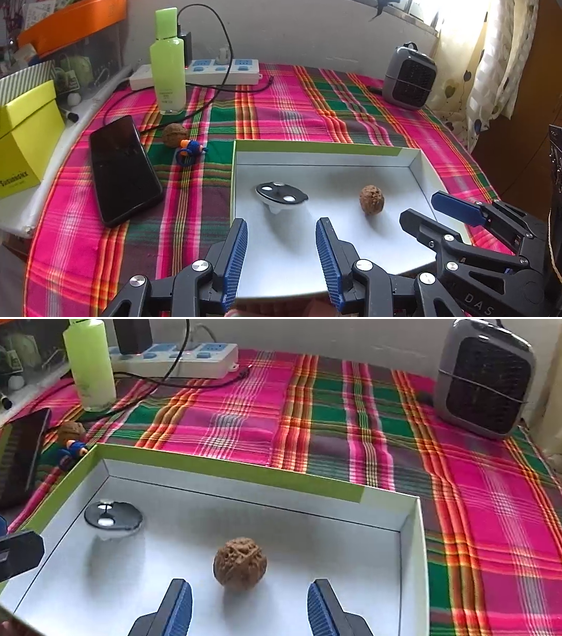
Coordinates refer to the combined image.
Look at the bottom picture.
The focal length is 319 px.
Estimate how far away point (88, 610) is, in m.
0.172
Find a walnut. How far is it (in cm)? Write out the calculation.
Pixel: (240, 563)
Endpoints: (219, 583), (259, 546)
Apparent size = √((259 - 219)² + (583 - 546)²) = 54 px
True size ≈ 3.0 cm
Distance = focal length · true size / apparent size = 319 · 3.0 / 54 = 17.7 cm
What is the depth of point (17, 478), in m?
0.251
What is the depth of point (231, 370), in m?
0.397
